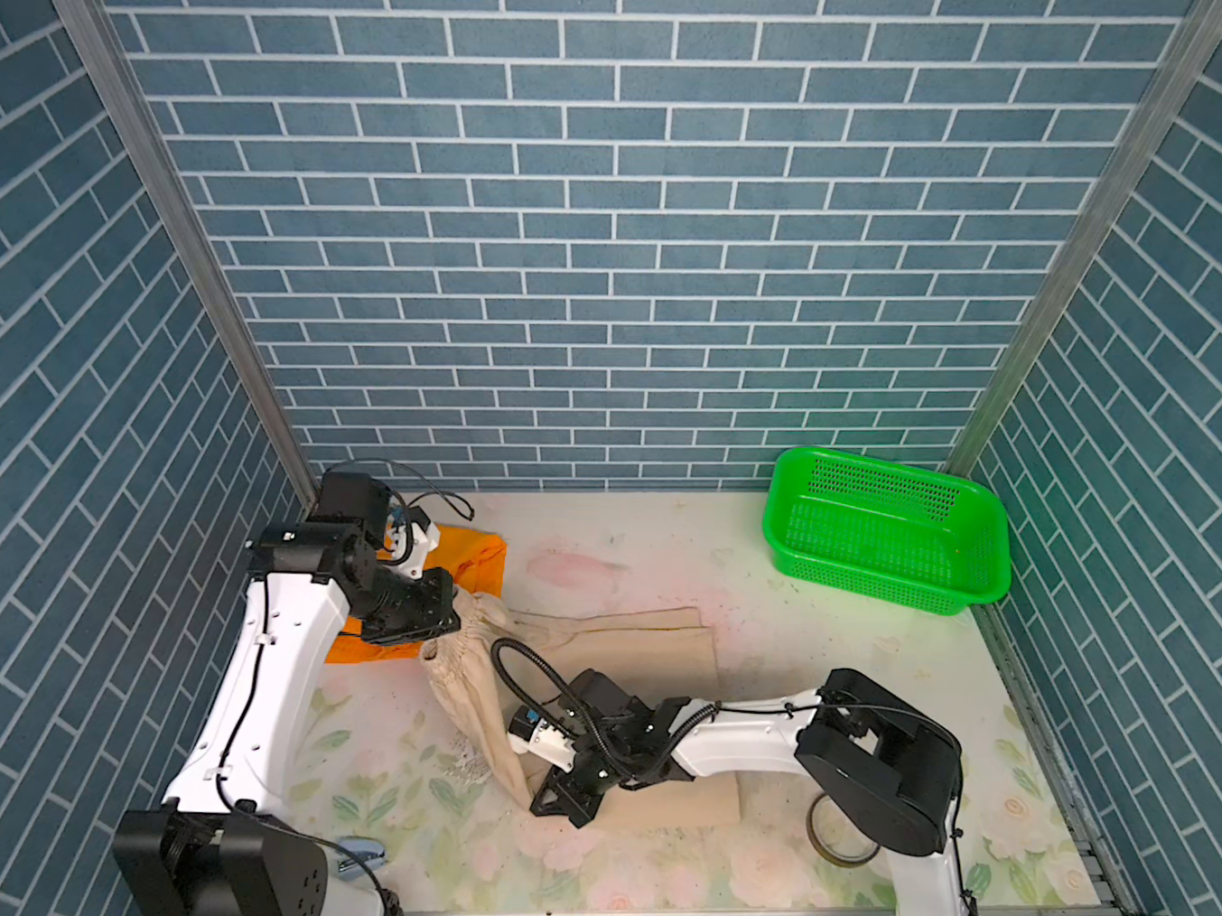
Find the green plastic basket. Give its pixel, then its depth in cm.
(907, 537), 118.0 cm
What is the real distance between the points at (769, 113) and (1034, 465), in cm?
65.6
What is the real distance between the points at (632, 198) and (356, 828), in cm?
89.7
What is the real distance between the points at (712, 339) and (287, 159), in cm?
62.7
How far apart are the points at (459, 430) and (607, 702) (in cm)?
64.5
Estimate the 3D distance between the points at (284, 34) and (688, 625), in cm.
90.6
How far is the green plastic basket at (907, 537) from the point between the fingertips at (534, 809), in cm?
79.2
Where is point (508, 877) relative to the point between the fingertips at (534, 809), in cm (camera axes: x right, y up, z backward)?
-2.7, -6.9, 3.8
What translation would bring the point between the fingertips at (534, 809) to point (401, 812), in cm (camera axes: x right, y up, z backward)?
-17.5, -0.9, -1.4
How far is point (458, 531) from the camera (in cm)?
116.8
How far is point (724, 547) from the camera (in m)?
1.165
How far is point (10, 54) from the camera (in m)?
0.642
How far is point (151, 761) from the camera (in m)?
0.833
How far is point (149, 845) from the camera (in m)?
0.398
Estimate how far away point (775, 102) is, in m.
0.795
